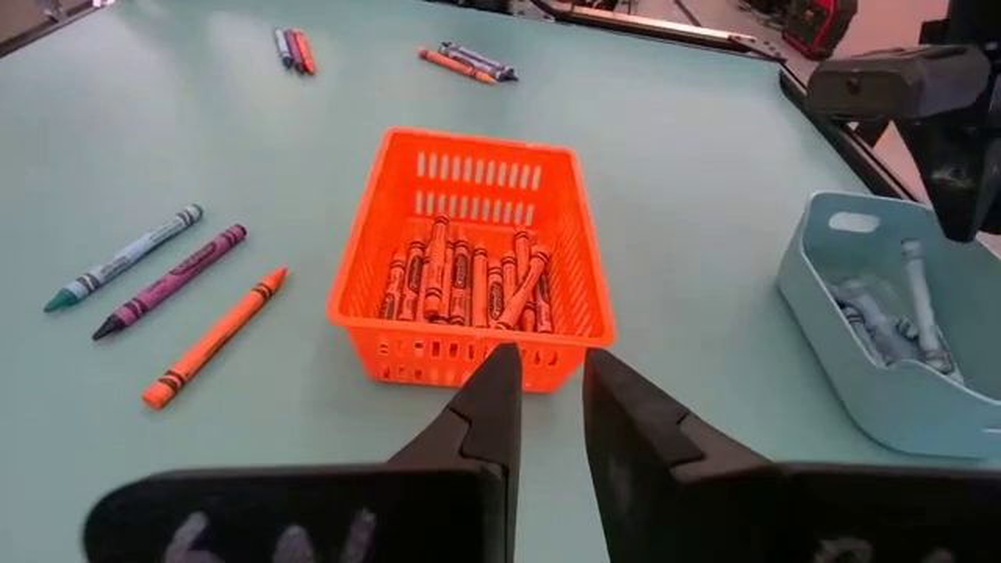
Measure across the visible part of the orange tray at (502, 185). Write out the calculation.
Real span ≈ 11.1 cm
Edge pixels: (346, 250), (603, 274)
Apparent span = √((603 − 346)² + (274 − 250)²) = 258 px
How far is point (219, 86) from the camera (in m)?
0.408
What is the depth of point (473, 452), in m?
0.062
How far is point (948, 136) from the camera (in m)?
0.214
